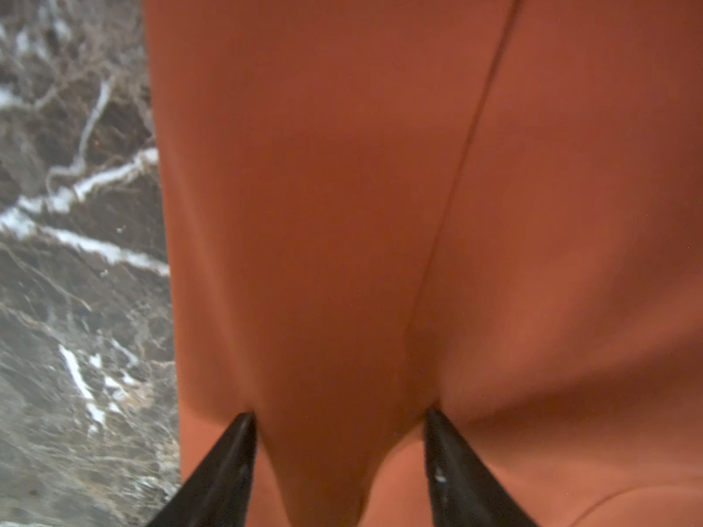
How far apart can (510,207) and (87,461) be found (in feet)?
0.714

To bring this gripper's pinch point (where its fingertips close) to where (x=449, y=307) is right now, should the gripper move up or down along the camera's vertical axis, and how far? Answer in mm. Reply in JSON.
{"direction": "up", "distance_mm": 38}

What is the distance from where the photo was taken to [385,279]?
0.295 ft

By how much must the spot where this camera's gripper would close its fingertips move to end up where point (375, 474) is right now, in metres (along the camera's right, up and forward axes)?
(0.013, -0.026, 0.019)

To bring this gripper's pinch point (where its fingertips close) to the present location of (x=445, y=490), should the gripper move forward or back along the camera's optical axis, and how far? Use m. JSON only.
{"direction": "back", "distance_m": 0.021}

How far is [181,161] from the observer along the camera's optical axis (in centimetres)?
8.6

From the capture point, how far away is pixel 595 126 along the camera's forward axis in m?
0.070

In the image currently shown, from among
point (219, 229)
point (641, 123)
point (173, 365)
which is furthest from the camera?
point (173, 365)

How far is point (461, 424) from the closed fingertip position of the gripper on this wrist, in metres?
0.041

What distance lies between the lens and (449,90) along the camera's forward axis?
0.071 metres

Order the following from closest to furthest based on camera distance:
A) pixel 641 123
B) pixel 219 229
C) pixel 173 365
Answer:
1. pixel 641 123
2. pixel 219 229
3. pixel 173 365

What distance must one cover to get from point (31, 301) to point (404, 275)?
15.2 centimetres

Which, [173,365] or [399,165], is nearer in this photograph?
[399,165]

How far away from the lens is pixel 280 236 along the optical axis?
0.089 meters

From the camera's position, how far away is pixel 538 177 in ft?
0.247

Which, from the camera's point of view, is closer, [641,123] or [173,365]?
[641,123]

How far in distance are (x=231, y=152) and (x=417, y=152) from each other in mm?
52

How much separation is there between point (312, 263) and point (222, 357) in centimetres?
5.0

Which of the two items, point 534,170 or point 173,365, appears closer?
point 534,170

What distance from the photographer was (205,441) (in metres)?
0.122

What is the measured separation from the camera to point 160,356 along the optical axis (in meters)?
0.115

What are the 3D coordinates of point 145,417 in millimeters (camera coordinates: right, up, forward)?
(-92, -64, 127)

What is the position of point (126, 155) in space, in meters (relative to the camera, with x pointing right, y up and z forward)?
(-0.072, 0.032, 0.091)

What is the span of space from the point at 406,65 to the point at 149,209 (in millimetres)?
89

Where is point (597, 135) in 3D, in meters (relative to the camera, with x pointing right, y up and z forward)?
(0.056, 0.028, 0.070)

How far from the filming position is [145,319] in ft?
0.362

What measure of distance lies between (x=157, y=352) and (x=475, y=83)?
0.136 m
